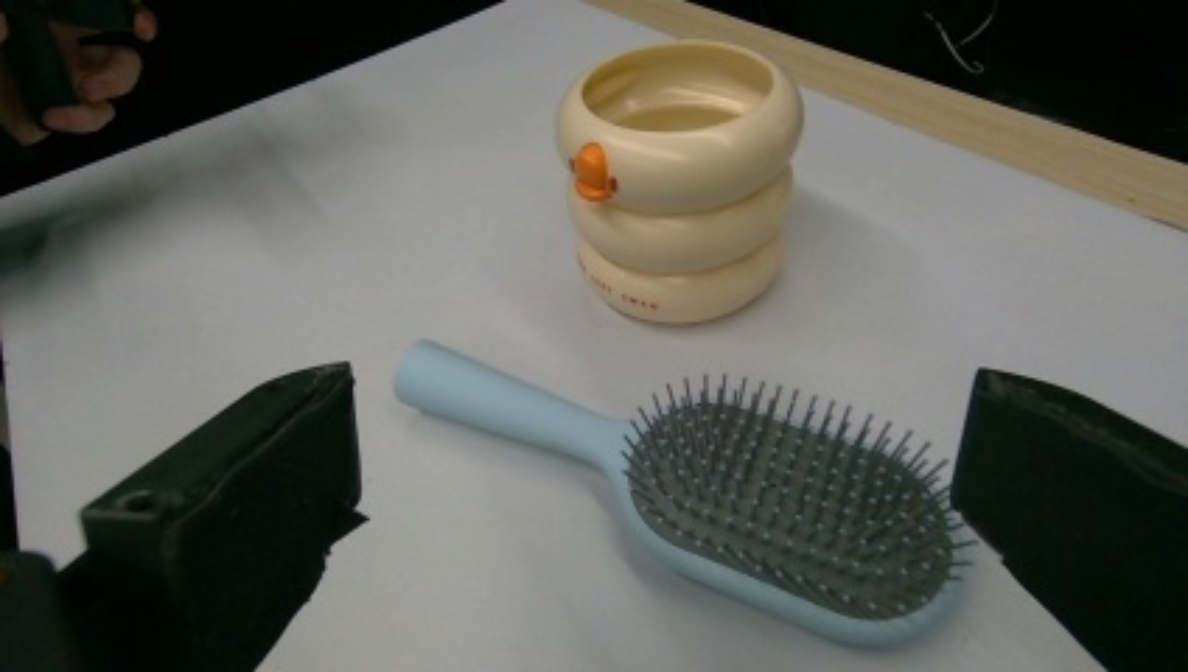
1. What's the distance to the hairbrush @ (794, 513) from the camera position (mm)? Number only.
197
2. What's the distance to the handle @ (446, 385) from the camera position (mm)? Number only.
258
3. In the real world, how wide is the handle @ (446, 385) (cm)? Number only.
2.3
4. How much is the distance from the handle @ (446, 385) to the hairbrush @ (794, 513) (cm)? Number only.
14.5
